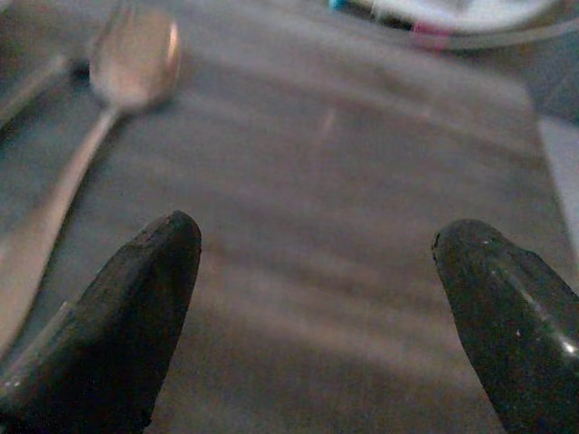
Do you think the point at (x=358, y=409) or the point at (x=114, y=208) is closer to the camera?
The point at (x=358, y=409).
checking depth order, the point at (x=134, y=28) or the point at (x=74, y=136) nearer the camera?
The point at (x=74, y=136).
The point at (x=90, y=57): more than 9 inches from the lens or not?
Nope.
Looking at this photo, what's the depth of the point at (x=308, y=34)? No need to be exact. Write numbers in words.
Nine inches.
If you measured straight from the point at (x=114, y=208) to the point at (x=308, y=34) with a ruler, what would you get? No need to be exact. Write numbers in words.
Seven inches.
